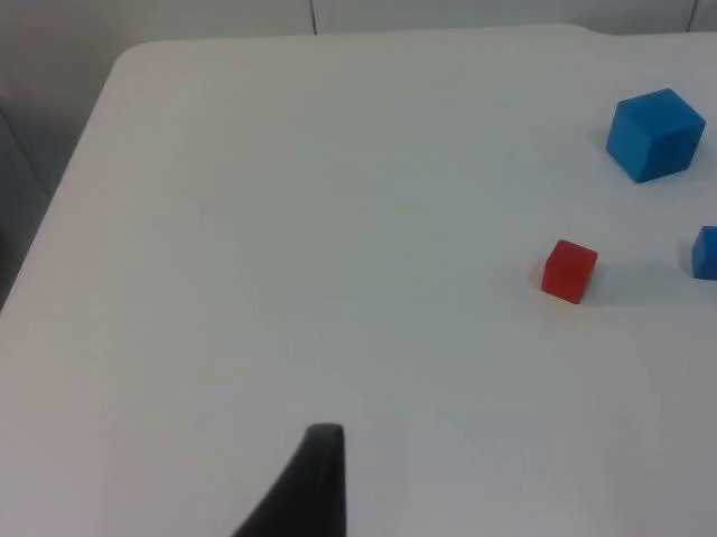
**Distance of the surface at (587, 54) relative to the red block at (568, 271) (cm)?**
32.0 centimeters.

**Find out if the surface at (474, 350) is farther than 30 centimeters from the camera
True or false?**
True.

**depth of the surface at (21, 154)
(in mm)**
879 millimeters.

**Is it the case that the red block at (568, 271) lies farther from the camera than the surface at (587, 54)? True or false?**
False.

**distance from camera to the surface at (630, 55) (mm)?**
686 millimeters.

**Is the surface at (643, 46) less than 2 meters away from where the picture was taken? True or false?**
True.

